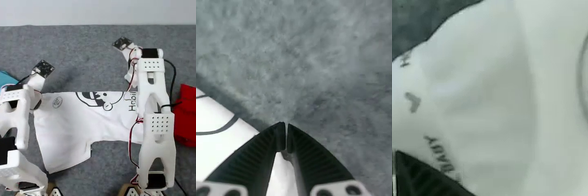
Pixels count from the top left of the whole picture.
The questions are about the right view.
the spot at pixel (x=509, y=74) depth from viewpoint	12.8 centimeters
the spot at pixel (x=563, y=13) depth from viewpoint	12.3 centimeters
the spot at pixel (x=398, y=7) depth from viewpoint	12.9 centimeters
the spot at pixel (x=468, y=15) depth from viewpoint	12.7 centimeters
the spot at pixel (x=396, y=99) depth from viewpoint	12.8 centimeters
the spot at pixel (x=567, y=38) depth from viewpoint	12.5 centimeters
